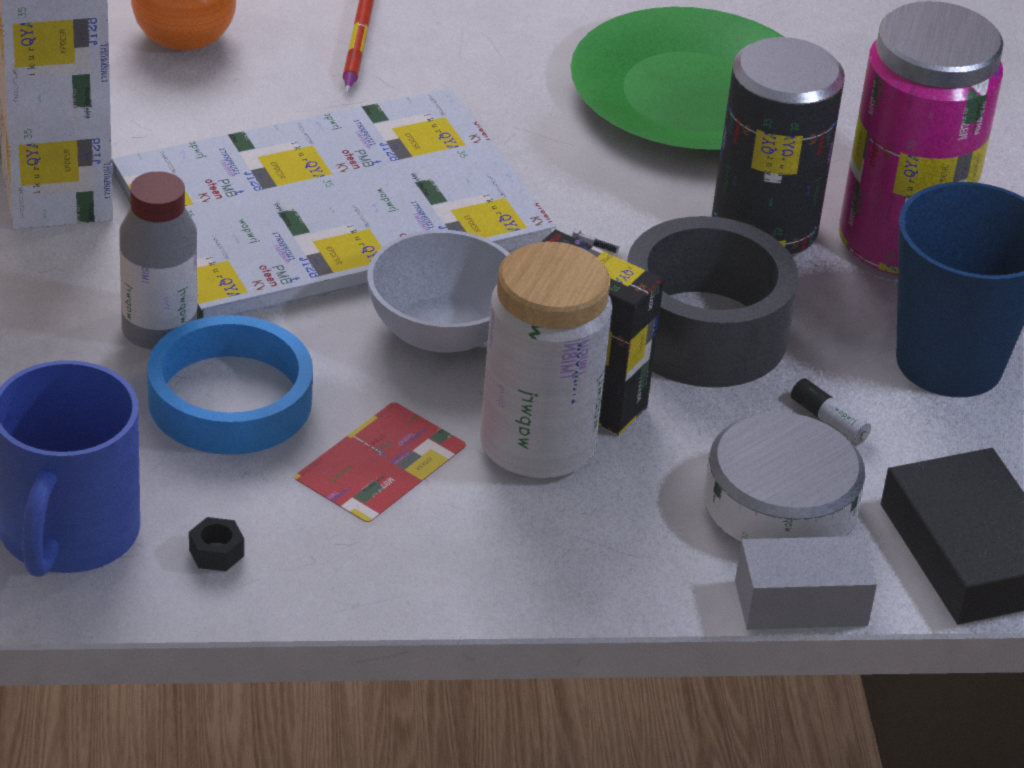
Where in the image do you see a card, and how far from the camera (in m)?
[380,461], 1.609 m

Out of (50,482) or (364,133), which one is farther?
(364,133)

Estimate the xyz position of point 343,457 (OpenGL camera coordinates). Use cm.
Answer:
(-9.3, -4.0, -161.0)

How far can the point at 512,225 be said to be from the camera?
1762 millimetres

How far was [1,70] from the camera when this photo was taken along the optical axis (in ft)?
5.579

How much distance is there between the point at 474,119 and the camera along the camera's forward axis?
1843 mm

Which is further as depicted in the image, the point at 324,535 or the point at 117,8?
the point at 117,8

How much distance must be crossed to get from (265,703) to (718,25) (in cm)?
100.4

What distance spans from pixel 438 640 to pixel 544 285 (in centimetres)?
19.5

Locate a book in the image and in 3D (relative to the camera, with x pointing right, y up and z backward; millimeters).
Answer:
[336,197], at (-106, 113, -1771)

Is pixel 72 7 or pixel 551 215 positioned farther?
pixel 551 215

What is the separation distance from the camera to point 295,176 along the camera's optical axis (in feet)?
5.855

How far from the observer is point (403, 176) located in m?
1.792

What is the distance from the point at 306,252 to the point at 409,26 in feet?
0.882

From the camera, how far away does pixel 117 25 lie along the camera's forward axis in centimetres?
191.6

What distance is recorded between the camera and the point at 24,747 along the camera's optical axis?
264.9 cm

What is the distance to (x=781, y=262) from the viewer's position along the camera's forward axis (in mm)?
1693

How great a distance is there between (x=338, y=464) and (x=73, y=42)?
0.956ft

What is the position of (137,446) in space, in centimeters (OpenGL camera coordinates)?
(-19.4, -3.2, -151.6)
